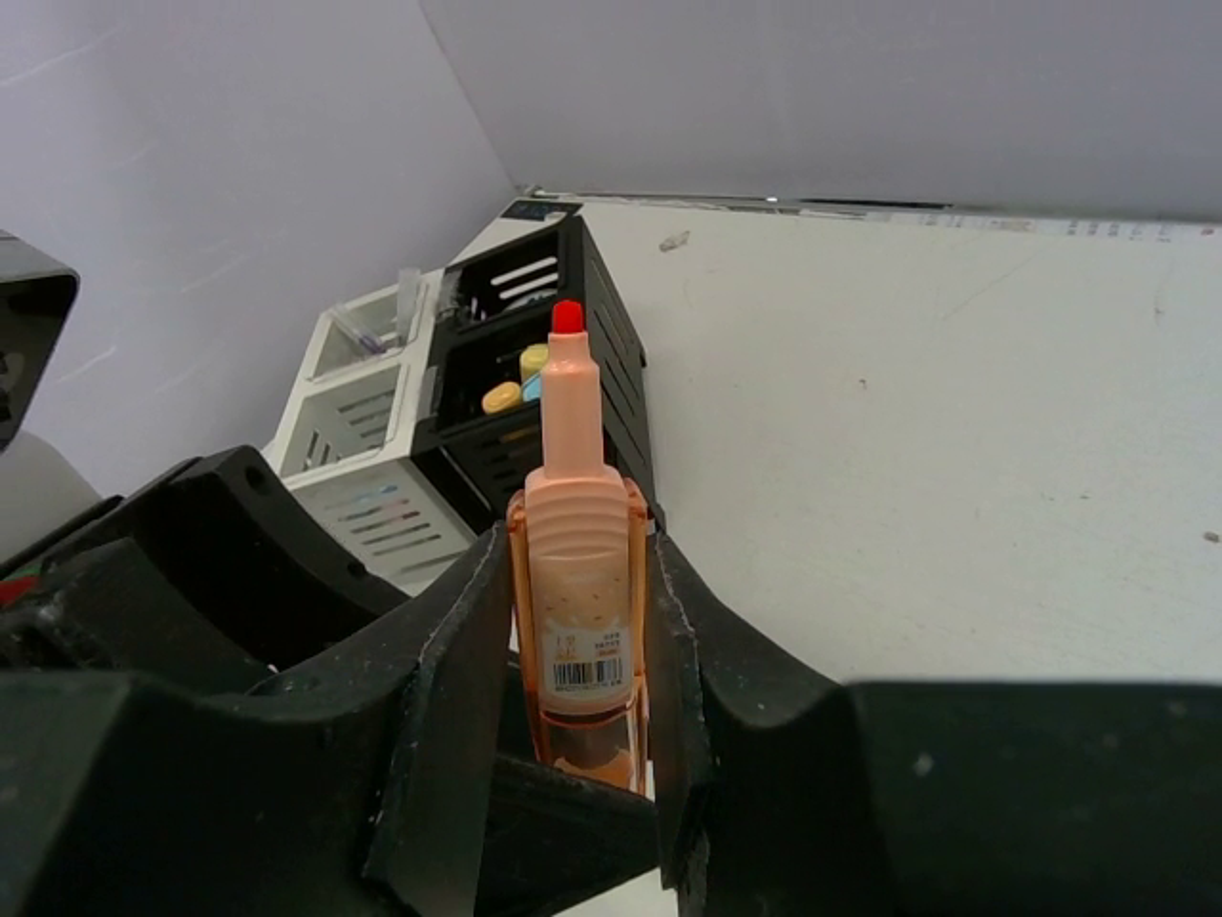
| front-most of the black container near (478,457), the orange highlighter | The orange highlighter |
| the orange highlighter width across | 24 millimetres |
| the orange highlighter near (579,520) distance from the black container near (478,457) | 298 millimetres |
